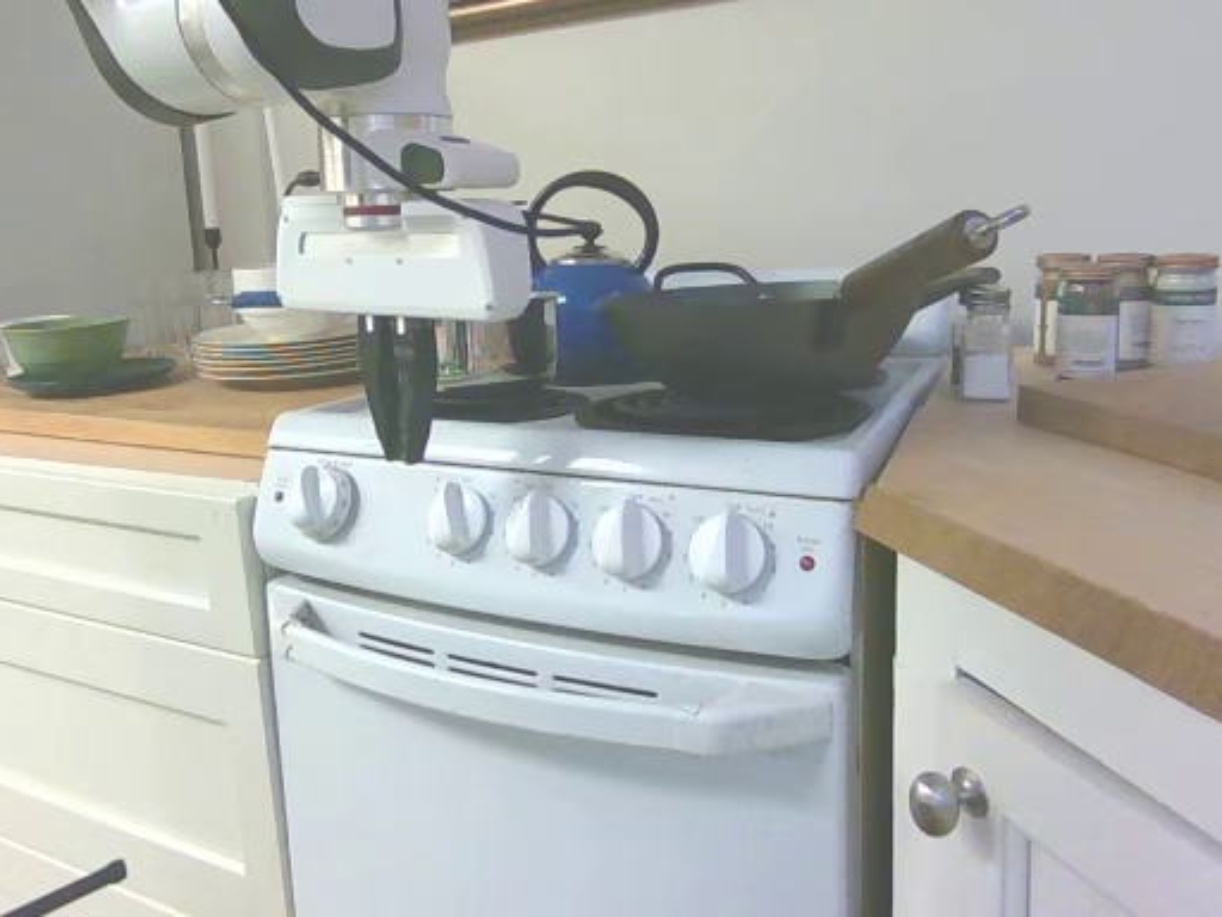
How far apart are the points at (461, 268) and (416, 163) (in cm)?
6.7
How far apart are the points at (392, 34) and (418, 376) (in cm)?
21.3
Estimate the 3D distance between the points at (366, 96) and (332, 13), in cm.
6.8
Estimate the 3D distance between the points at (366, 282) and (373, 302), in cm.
1.3
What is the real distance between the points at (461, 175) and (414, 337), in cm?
11.8
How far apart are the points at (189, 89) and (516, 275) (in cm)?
21.2
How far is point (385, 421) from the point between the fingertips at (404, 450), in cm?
2.5
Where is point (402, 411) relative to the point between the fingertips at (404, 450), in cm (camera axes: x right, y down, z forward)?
0.2, -2.7, -1.9
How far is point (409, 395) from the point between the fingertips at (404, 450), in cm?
4.5
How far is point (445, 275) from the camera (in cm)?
57.6
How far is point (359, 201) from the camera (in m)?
0.591
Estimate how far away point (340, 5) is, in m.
0.507
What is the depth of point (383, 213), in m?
0.588
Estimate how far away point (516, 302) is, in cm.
57.0
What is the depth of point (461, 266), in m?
0.568
